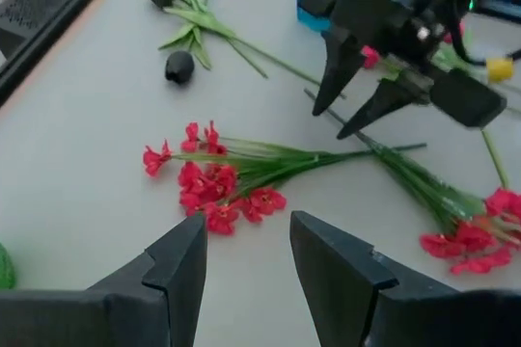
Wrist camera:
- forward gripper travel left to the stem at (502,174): 26.3 centimeters
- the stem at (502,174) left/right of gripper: right
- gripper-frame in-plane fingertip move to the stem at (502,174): right by 33.5 centimeters and down by 7.2 centimeters
